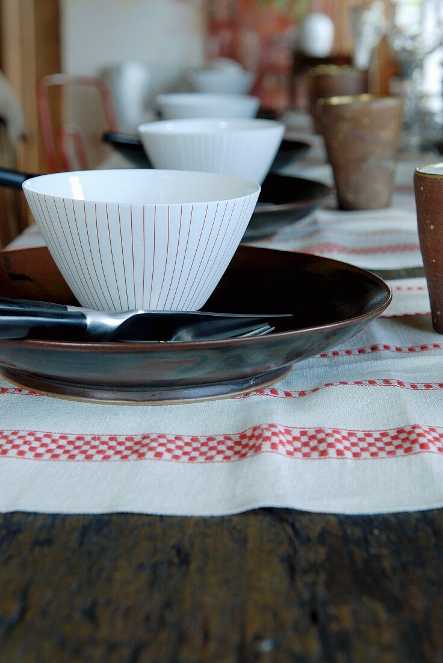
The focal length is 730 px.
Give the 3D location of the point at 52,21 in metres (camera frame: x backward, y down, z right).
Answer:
(-3.77, -1.60, -0.88)

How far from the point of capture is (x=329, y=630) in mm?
229

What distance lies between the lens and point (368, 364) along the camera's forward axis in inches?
17.5

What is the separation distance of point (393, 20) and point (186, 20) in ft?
7.63

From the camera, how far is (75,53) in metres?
3.62

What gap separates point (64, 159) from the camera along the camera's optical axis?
2182 millimetres

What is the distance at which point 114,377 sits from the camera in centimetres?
34

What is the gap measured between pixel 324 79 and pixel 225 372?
1.34 m

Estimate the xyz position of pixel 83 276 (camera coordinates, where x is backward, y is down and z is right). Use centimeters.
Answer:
(-41, -3, -8)

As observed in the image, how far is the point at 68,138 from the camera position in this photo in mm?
3631

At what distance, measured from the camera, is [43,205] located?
15.6 inches

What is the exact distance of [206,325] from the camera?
0.38 meters

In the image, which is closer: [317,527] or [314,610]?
[314,610]

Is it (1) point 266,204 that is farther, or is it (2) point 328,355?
(1) point 266,204

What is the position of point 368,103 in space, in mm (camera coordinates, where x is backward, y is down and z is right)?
(-866, -270, 175)

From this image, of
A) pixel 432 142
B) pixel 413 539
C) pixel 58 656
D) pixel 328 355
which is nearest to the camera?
pixel 58 656

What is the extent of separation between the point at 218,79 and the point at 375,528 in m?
1.70

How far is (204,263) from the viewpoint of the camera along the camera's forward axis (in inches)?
16.4

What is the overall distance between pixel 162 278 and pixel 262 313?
8cm

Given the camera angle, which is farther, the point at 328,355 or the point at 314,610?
the point at 328,355

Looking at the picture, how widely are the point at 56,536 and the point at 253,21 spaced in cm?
347

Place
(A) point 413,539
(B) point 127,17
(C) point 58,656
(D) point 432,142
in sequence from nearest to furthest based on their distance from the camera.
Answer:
(C) point 58,656 < (A) point 413,539 < (D) point 432,142 < (B) point 127,17

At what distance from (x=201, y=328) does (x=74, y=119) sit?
3616mm
